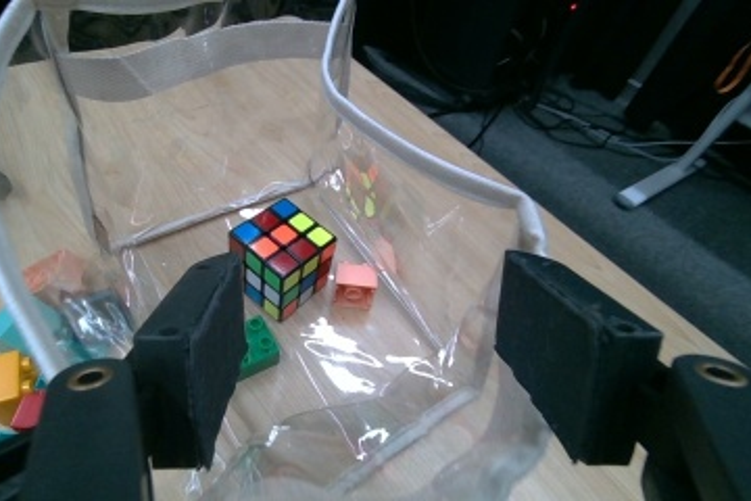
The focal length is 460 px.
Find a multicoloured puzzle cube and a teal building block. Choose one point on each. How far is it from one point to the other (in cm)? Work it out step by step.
Multicoloured puzzle cube: pixel (282, 245), depth ≈ 31.5 cm
Teal building block: pixel (261, 358), depth ≈ 30.2 cm
Offset in the image plane ≈ 7.6 cm
Depth offset = 31.5 − 30.2 = 1.3 cm
Straight-line distance = √(offset in the image plane² + depth offset²) = √(7.6² + 1.3²) = 7.7 cm
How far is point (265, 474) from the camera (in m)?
0.272
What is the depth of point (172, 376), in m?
0.068
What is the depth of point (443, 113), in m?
1.726
